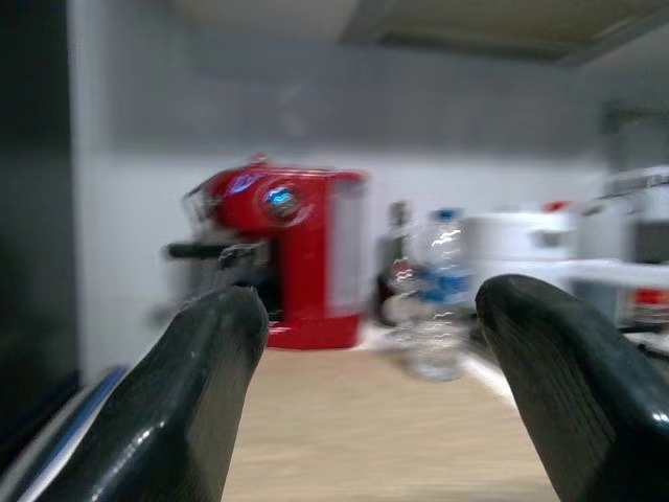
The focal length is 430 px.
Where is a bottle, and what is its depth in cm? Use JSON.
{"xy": [444, 272], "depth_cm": 49.5}
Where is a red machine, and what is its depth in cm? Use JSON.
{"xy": [305, 209], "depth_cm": 62.6}
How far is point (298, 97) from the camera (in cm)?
84.4
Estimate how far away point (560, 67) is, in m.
0.944
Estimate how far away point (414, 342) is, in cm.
52.5
